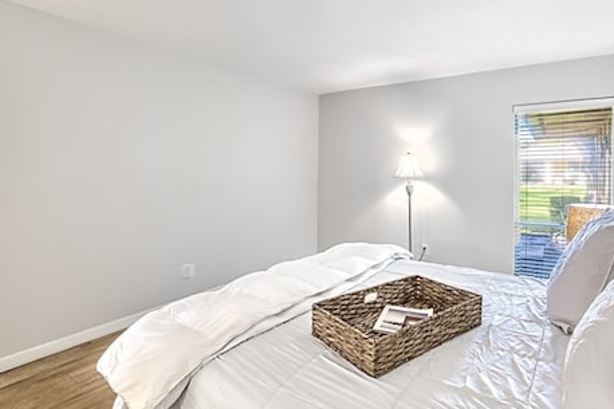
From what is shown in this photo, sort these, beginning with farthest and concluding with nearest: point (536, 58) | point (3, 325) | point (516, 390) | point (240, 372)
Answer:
point (536, 58), point (3, 325), point (240, 372), point (516, 390)

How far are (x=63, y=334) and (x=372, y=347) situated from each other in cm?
254

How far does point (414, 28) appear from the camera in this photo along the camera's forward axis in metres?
2.58

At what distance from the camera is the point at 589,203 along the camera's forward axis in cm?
320

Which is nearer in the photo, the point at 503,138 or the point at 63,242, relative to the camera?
the point at 63,242

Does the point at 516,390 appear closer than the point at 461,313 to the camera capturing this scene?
Yes

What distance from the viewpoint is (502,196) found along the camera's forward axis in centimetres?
357

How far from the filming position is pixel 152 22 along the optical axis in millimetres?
2649

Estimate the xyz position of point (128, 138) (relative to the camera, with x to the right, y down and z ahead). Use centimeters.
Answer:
(-142, -54, 309)

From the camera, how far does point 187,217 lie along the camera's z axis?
11.6 feet

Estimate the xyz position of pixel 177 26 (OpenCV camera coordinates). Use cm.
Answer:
(-93, -130, 270)

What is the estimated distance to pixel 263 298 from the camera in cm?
179

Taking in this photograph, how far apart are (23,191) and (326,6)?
7.59 ft

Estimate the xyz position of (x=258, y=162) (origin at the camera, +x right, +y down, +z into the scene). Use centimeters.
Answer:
(-53, -47, 418)

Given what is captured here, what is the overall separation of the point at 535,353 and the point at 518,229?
2.56 m

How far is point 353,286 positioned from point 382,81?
2766 millimetres

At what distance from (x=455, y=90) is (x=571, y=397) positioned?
136 inches

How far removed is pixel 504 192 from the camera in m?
3.56

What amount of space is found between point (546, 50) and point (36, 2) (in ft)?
12.3

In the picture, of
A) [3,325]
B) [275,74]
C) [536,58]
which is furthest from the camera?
[275,74]

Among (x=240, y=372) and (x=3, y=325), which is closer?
(x=240, y=372)

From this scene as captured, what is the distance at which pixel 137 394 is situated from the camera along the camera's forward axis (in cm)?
142

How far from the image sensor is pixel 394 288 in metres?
1.91
